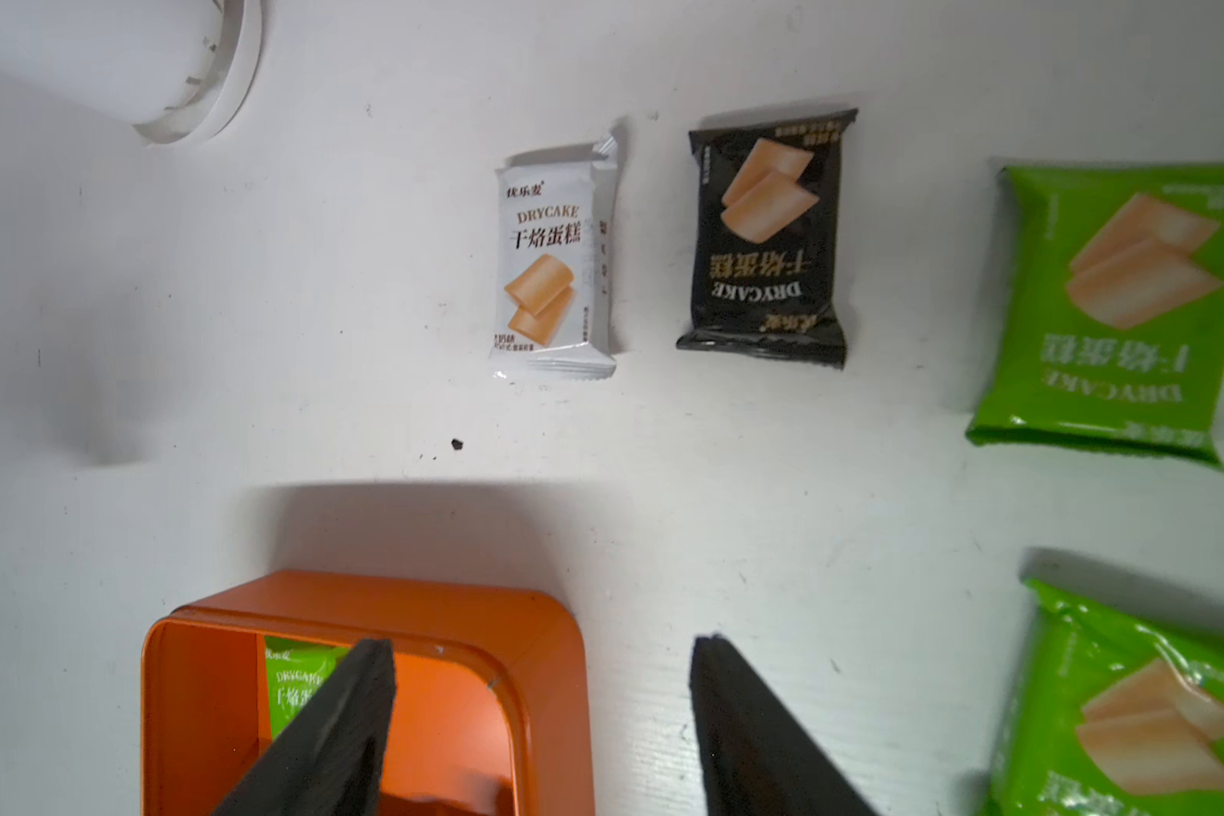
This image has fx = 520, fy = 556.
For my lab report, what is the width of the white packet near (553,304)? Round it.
~4 cm
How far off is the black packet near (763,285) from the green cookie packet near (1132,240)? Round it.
~9 cm
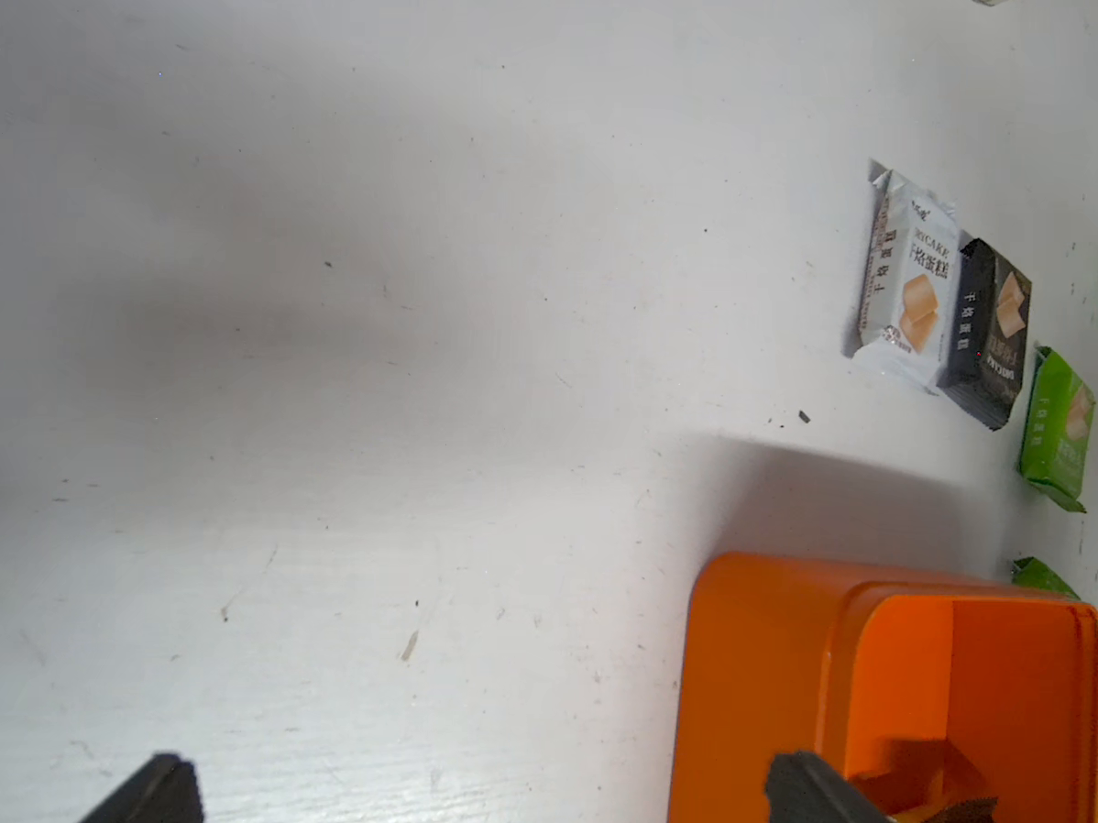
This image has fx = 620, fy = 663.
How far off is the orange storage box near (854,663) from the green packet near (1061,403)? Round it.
~29 cm
